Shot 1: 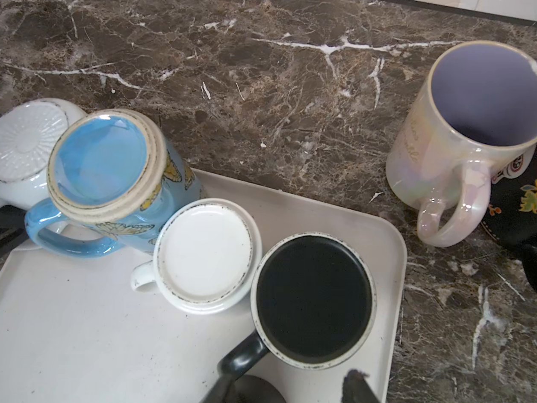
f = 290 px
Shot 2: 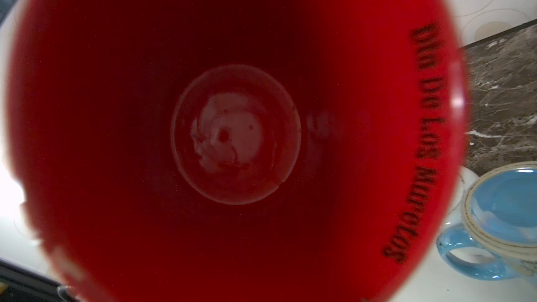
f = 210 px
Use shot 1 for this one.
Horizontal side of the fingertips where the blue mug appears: left
